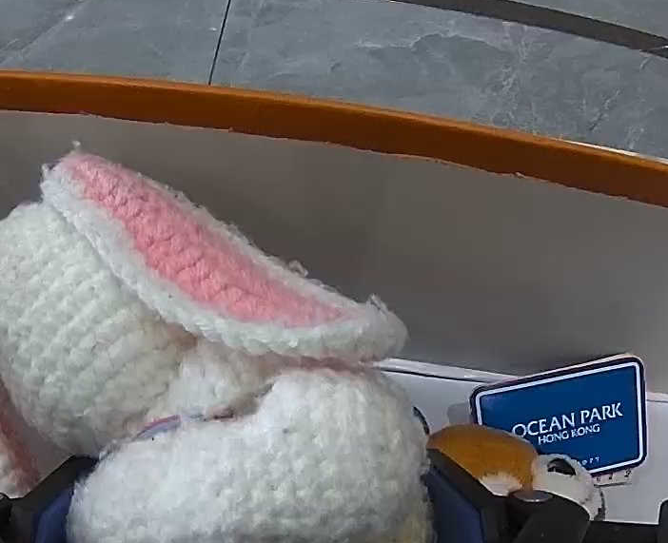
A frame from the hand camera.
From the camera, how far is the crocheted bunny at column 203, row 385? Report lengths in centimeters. 10
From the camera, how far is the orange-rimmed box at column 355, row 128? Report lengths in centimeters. 15
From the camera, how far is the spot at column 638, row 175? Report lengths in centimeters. 15
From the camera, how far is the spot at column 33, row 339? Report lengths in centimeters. 11
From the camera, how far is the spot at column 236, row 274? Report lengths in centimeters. 11
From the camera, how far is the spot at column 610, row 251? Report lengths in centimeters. 17
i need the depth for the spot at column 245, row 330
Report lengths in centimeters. 10
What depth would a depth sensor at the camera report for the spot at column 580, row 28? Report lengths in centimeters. 106
